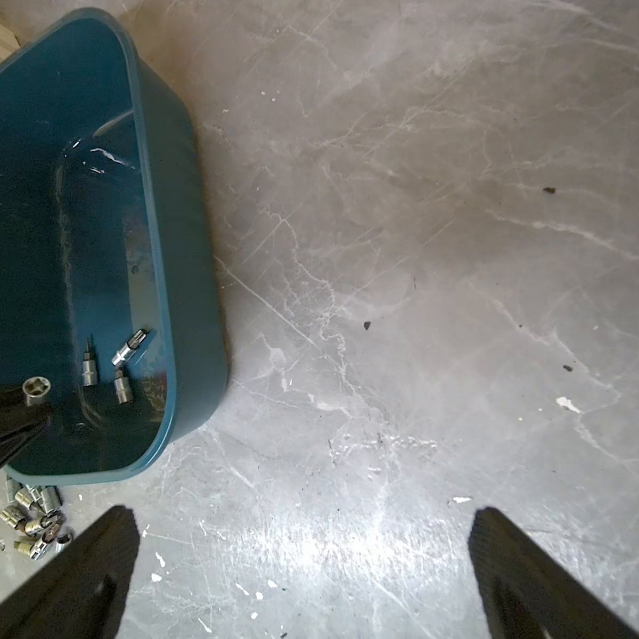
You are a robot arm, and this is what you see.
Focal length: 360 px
In the gripper's frame of reference, is the dark teal storage box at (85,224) up or down from the jaws' axis, and how much, in millimeters? No need to be exact.
Up 23 millimeters
How far do the fingertips need to slide left or right to match up with the dark teal storage box, in millimeters? No need to be exact.
Left 171 millimeters
The dark teal storage box: still ahead of the fingertips after they advance 100 millimeters in the direction they face? Reply YES or NO.
YES
